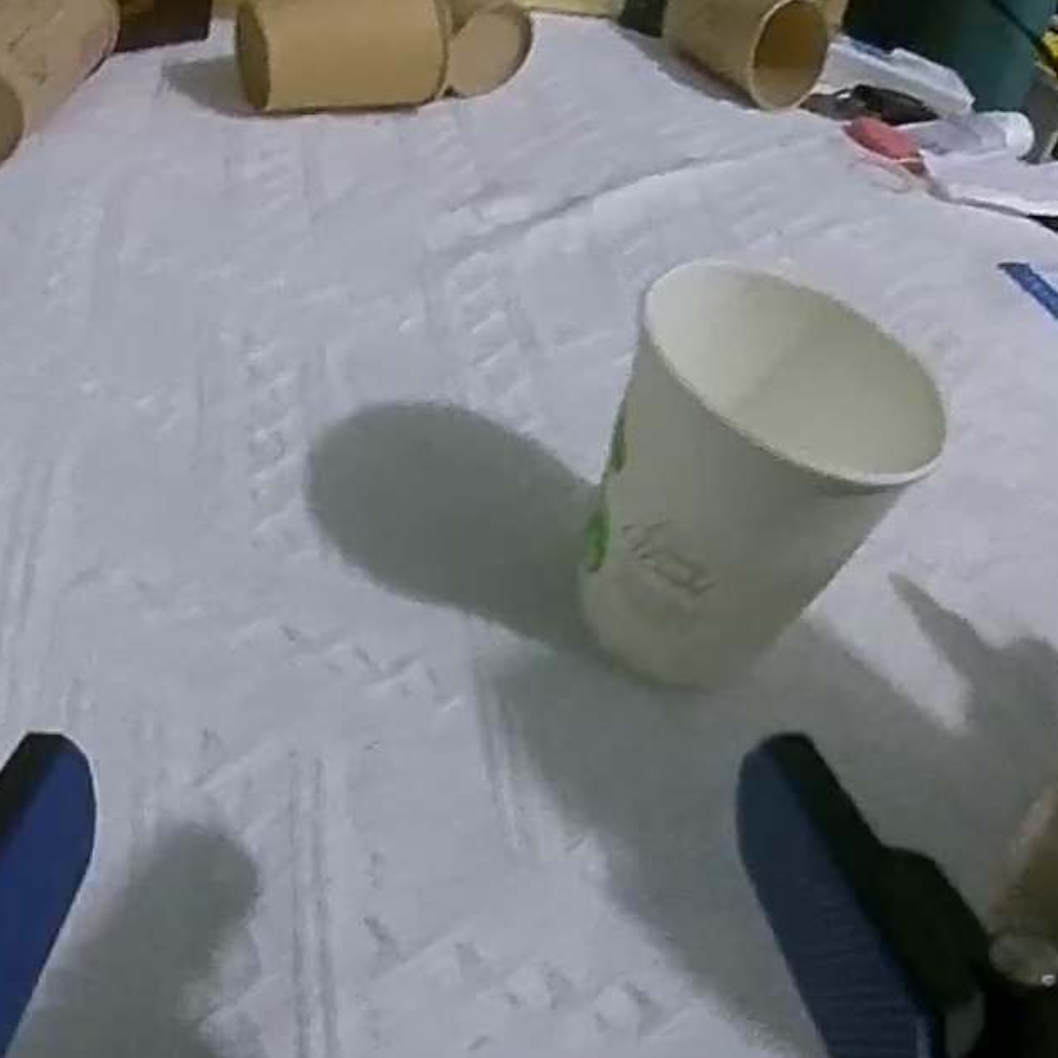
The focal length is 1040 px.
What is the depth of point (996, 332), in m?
0.430
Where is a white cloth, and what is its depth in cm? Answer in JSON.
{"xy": [192, 438], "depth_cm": 28.3}
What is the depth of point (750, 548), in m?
0.207
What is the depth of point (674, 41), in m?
0.604
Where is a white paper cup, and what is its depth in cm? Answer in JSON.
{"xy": [755, 514], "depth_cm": 20.0}
